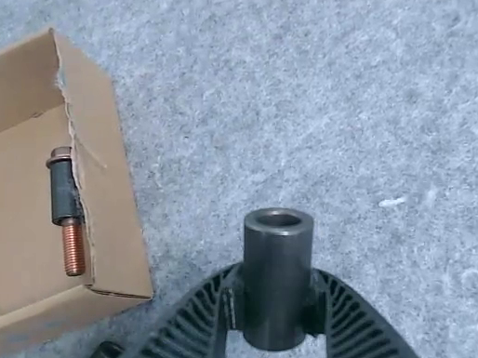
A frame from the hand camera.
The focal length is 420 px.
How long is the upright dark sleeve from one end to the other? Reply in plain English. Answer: Best guess, 41 millimetres.
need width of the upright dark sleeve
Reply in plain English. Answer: It's about 19 millimetres across.
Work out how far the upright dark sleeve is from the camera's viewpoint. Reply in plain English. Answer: 115 millimetres, roughly.
